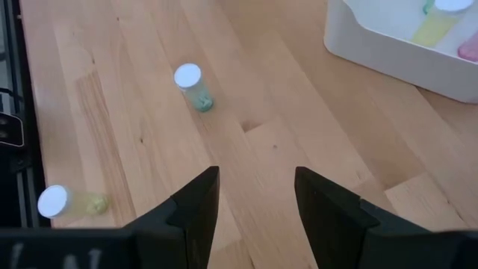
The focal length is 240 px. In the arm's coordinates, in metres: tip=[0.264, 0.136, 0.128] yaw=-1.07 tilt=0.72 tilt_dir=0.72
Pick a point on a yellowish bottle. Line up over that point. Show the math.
Yellowish bottle: pixel (62, 202)
Where the gripper would land: (275, 200)
Offset right in the image ≈ -0.177 m
Offset up in the image ≈ -0.005 m
Image right, in the arm's axes = (cos(yaw), sin(yaw)) = (cos(-1.07), sin(-1.07)) = (0.480, -0.877)
Image up, in the arm's axes = (-sin(yaw), cos(yaw)) = (0.877, 0.480)
Move = offset right × image right + offset up × image up = -0.177 × (0.480, -0.877) + (-0.005) × (0.877, 0.480) = (-0.089, 0.153) m
Target = tip + move = (0.264, 0.136) + (-0.089, 0.153) = (0.175, 0.289) m
Distance to move = √((-0.089)² + 0.153²) = 0.177 m
Lined up to begin with (within 0.02 m)? 0.177 ≥ 0.02, so no
